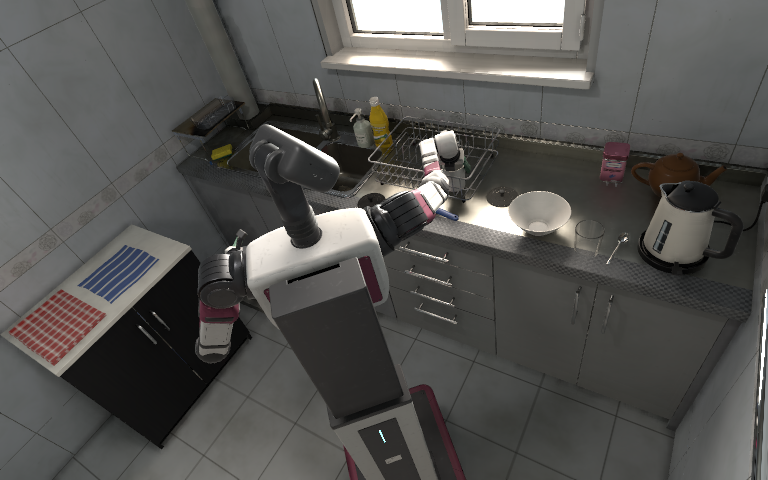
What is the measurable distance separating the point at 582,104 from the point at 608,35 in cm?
24.4

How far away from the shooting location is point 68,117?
1.806 metres

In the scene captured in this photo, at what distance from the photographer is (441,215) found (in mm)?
1641

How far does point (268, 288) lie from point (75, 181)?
1444 millimetres

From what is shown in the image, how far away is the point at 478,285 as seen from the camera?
5.649 ft

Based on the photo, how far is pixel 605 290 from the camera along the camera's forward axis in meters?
1.410

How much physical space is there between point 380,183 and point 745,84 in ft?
3.895

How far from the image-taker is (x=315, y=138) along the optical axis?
2.254 m

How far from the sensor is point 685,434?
1.562 meters

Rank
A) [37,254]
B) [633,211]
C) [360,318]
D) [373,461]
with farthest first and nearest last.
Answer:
[37,254] → [633,211] → [373,461] → [360,318]

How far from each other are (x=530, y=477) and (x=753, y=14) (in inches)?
63.89

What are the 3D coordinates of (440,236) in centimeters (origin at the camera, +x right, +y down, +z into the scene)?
(19.5, -1.2, 159.5)

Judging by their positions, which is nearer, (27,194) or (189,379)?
(27,194)

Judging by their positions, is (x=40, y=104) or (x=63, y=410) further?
(x=63, y=410)

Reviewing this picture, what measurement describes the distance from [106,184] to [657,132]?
215.6 cm

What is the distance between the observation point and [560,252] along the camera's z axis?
56.49 inches

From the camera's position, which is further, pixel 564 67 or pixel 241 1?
pixel 241 1

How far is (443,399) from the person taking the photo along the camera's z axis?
2011 mm

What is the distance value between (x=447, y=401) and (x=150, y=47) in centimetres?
201.0

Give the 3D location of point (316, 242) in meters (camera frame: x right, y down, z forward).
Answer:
(-0.139, 0.005, 0.950)

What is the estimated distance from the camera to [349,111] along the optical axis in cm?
217.9

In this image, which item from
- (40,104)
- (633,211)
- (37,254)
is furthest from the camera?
(37,254)

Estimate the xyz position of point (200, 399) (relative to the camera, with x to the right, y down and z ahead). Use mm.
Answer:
(-892, 775, 2246)
